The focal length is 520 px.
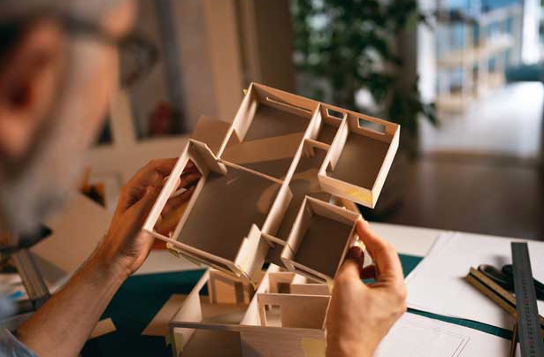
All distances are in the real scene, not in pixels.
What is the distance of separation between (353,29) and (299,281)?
2.22 meters

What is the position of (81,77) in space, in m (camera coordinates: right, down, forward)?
(-0.18, -0.10, 0.49)

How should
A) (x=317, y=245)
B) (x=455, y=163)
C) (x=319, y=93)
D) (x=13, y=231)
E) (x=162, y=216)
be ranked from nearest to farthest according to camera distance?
1. (x=13, y=231)
2. (x=317, y=245)
3. (x=162, y=216)
4. (x=319, y=93)
5. (x=455, y=163)

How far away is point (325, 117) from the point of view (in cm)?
98

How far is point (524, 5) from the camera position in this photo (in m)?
3.87

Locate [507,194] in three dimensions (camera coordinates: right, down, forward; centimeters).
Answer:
(155, 11, 340)

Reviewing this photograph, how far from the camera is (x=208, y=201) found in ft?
3.07

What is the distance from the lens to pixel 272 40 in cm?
284

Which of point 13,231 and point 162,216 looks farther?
point 162,216

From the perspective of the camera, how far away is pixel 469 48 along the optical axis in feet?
14.2

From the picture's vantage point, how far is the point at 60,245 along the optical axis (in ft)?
4.61

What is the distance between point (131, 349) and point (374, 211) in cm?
244

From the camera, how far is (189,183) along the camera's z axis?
104 cm

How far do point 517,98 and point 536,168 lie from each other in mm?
1076

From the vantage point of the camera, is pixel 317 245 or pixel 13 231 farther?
pixel 317 245

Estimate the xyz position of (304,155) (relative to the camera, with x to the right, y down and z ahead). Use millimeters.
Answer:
(60, -42, 955)

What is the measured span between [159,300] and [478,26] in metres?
3.82

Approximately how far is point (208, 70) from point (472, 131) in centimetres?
262

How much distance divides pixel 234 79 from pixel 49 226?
1.48 meters

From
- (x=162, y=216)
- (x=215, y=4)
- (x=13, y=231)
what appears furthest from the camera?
(x=215, y=4)

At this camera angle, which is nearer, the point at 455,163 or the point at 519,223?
the point at 519,223

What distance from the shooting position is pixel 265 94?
3.38 feet

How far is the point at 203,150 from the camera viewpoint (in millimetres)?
918
